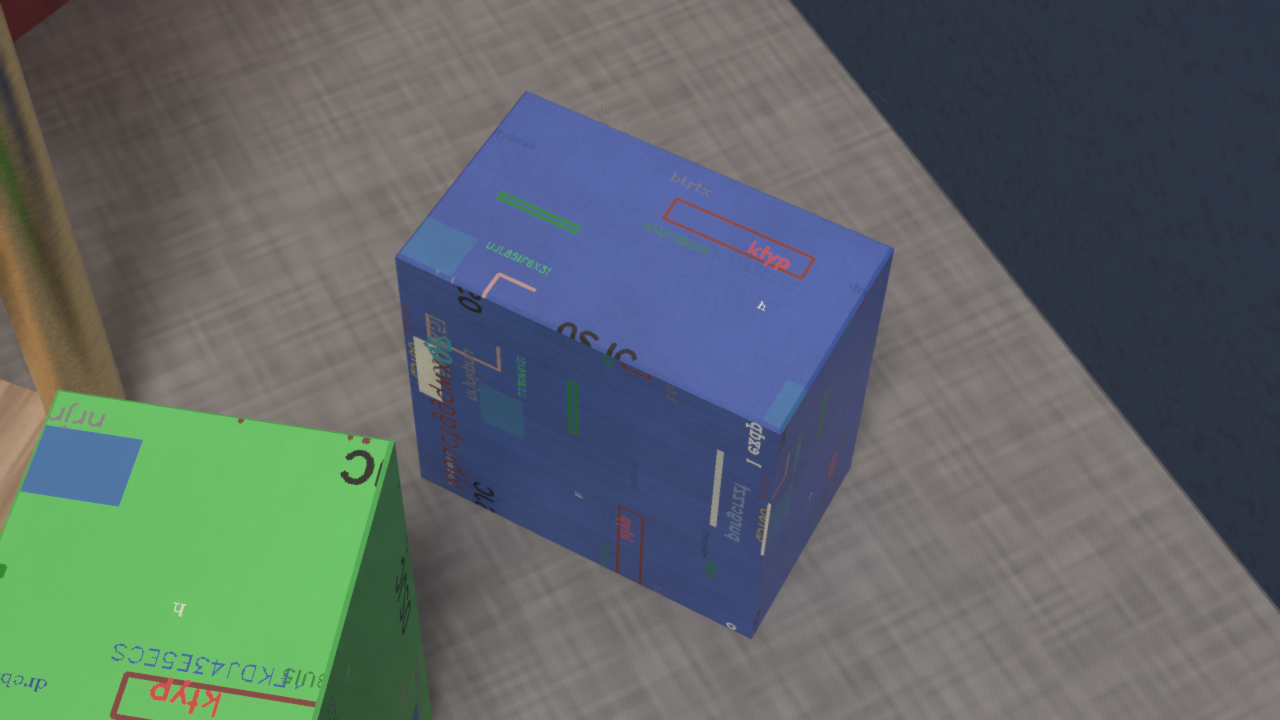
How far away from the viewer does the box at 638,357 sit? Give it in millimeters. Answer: The depth is 424 mm.
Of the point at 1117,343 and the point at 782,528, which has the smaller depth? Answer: The point at 782,528, it seems.
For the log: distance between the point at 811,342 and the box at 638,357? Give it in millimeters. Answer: Roughly 36 mm.
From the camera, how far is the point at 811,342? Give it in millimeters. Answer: It's about 427 mm away.
